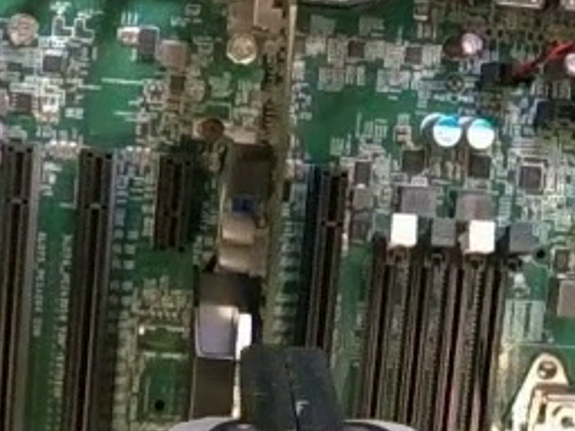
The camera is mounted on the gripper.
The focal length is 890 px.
Query: How far off is pixel column 169, row 61 from whoever took this picture? A rough figure will do.
Result: 0.23 m.
Query: I want to know how far pixel column 497, row 138 is from the camera. A rough figure will do.
Result: 0.25 m.
Query: how far away is pixel column 169, row 61 from pixel column 506, row 402
A rough figure will do.
Result: 0.13 m.
Query: Quick one: depth of pixel column 218, row 111? A rough figure will do.
Result: 0.24 m.
Query: At what distance from the camera does pixel column 546, row 425 appear? A rough figure will do.
Result: 0.26 m.
Query: Say whether pixel column 506, row 402 is located less than 0.6 m from the camera that shot this.
Result: Yes.
Query: In this picture, how far from the camera is pixel column 48, row 203? A rough figure will do.
Result: 0.23 m.
Query: How far away does pixel column 3, row 16 sit from the point where this was shot? A rough figure will do.
Result: 0.23 m.
